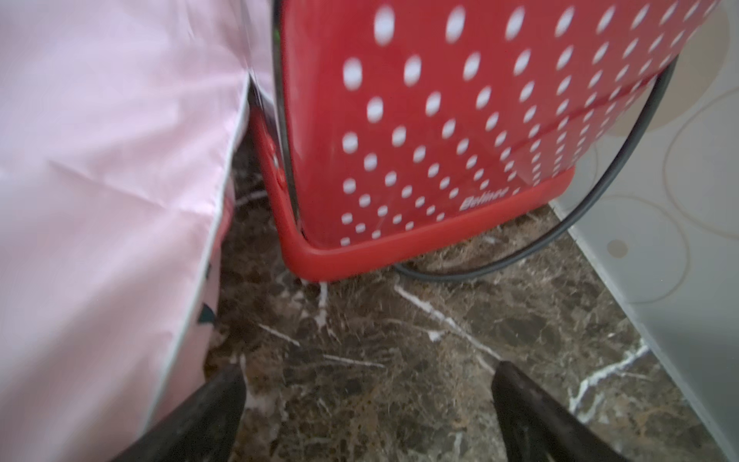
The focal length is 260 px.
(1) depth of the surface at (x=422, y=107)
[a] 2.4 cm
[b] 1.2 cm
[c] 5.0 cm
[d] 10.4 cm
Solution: [d] 10.4 cm
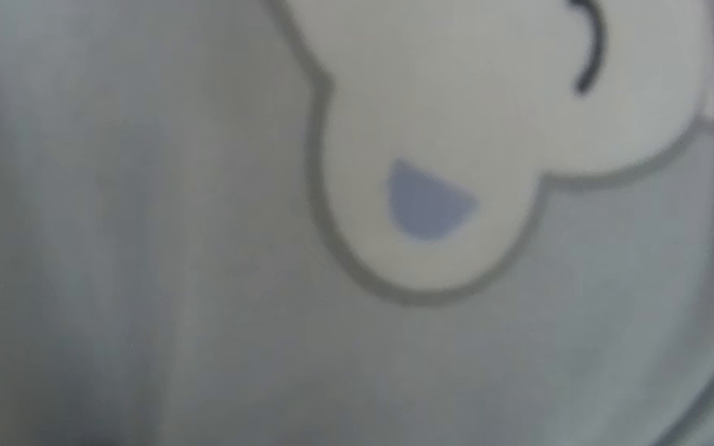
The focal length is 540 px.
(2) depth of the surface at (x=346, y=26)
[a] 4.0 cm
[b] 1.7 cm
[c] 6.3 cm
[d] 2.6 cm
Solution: [c] 6.3 cm
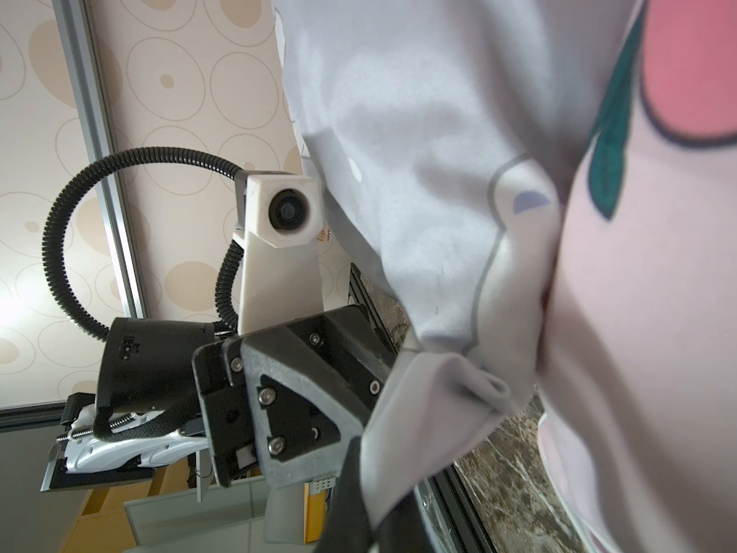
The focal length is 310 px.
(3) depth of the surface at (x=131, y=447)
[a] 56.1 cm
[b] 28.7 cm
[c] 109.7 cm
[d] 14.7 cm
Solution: [b] 28.7 cm
